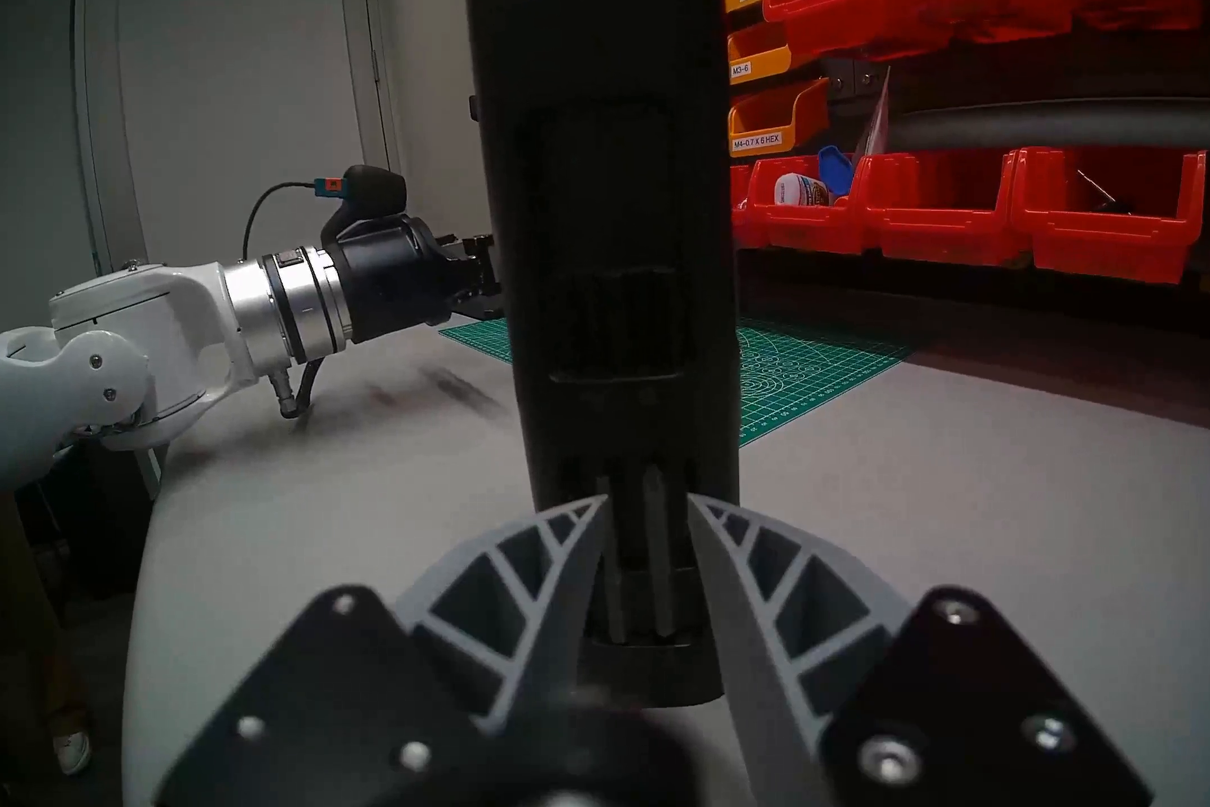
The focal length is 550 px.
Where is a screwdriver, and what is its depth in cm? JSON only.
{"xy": [609, 187], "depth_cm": 10.8}
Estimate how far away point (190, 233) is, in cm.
172.7
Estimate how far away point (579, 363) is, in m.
0.12
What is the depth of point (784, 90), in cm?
58.6
